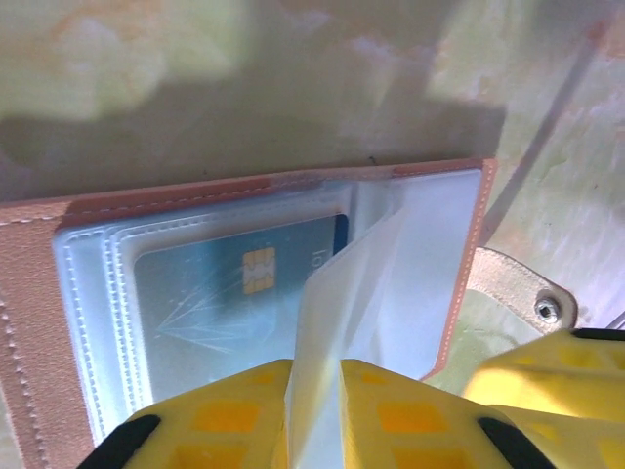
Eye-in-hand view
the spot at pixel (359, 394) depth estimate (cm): 7.2
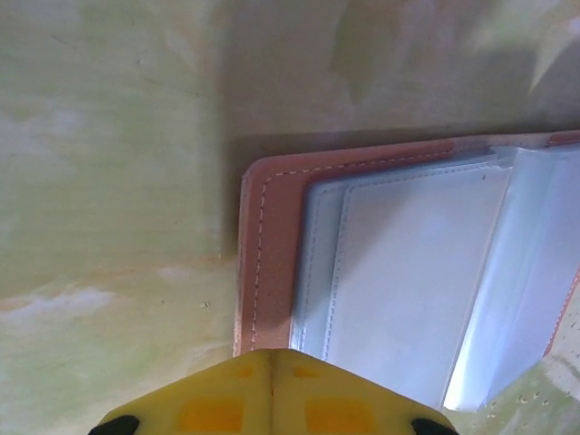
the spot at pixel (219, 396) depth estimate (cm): 7.2
